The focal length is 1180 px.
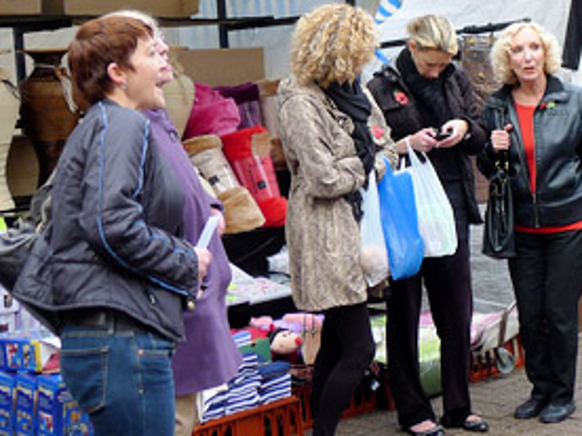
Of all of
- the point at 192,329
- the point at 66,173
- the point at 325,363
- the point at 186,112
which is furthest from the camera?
the point at 186,112

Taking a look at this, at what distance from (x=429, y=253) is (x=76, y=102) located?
2.09m

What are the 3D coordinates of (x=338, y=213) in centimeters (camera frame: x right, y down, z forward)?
(19, -2, 479)

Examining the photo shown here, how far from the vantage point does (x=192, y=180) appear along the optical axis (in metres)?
3.63

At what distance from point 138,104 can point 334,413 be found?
2078 mm

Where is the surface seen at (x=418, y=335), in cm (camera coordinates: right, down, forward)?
(63, 58, 579)

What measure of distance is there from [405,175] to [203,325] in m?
1.52

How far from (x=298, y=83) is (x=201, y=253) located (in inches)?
63.3

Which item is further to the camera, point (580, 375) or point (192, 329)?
point (580, 375)

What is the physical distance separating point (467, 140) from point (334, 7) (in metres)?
1.05

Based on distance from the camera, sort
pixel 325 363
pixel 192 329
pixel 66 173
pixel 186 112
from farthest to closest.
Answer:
1. pixel 186 112
2. pixel 325 363
3. pixel 192 329
4. pixel 66 173

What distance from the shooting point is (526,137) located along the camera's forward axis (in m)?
5.59

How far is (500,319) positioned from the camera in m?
6.48

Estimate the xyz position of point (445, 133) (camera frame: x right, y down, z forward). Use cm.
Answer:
(71, -38, 535)

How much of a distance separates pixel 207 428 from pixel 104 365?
2074 mm

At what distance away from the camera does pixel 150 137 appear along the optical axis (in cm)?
321

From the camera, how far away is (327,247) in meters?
4.76

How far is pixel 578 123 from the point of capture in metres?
5.52

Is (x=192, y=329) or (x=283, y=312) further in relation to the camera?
(x=283, y=312)

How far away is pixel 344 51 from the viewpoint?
469cm

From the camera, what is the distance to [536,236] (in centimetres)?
559

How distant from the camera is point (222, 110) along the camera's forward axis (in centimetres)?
671

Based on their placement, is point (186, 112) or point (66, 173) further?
point (186, 112)
